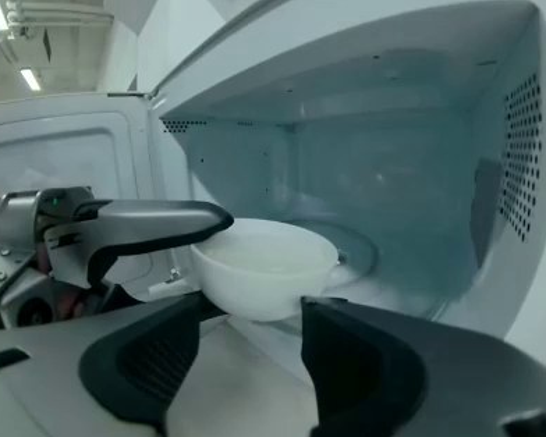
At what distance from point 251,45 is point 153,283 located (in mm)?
270

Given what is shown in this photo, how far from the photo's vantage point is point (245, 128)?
290mm

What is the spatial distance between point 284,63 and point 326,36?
3.0 cm

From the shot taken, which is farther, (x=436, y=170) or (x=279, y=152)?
(x=279, y=152)

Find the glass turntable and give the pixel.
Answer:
[368, 251]

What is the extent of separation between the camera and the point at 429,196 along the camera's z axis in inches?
10.09

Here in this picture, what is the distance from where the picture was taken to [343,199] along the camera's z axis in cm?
35.1

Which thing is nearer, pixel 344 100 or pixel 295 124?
pixel 344 100

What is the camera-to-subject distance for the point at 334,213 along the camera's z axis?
0.365m

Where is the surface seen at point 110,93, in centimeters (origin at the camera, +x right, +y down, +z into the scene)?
(-16.5, -12.5, 15.5)

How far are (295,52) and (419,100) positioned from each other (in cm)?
20.7

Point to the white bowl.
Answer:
(263, 259)

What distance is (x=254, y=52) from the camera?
0.089m

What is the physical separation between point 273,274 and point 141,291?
0.703 ft

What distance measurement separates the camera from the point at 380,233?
30.4 centimetres

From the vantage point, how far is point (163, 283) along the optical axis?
0.248 m

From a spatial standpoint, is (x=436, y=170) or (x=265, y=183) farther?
(x=265, y=183)

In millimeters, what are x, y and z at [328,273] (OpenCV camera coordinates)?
(32, 32, 122)

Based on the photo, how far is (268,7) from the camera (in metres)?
0.074
